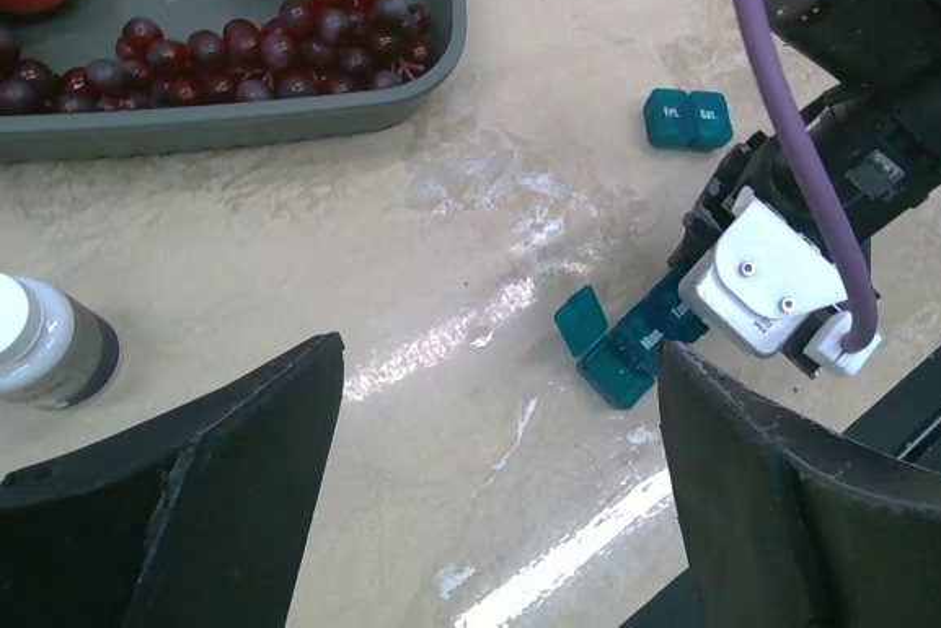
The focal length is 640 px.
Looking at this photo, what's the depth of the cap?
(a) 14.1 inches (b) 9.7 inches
b
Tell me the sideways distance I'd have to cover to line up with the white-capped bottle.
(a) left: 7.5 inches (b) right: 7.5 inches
a
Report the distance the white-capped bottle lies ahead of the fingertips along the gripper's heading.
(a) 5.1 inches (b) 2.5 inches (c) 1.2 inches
b
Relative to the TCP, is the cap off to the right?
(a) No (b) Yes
a
